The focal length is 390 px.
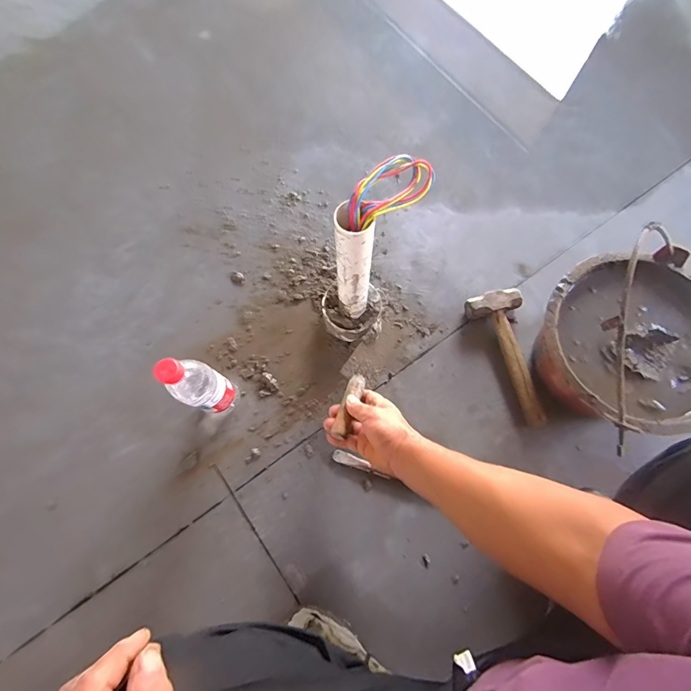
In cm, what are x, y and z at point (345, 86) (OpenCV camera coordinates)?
(-0.1, -61.3, 92.8)

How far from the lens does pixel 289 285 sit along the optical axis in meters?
0.776

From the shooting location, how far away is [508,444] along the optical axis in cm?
68.8

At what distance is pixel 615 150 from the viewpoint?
858 millimetres

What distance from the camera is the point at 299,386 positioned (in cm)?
72.4

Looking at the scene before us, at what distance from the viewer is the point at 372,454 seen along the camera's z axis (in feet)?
1.766

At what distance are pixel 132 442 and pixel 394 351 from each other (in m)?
0.492

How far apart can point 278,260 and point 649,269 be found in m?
0.641

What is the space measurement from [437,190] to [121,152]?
0.687 metres

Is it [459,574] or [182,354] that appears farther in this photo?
[182,354]

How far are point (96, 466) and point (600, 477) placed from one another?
85.5 centimetres

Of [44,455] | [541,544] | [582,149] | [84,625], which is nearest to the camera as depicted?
[541,544]

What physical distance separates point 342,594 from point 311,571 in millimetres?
59

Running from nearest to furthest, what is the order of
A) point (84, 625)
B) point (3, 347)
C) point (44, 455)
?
point (84, 625)
point (44, 455)
point (3, 347)

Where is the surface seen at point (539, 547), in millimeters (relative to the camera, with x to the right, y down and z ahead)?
(167, 175, 339)

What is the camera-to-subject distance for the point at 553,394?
2.289 ft

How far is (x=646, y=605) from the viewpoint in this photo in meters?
0.248

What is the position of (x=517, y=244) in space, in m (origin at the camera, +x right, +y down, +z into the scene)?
(0.351, -0.206, 0.799)

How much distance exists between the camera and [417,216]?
0.821 meters

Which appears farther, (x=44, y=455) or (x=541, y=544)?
(x=44, y=455)

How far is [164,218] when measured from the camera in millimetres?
817

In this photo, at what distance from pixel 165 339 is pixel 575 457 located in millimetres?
771

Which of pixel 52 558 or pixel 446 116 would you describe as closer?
pixel 52 558
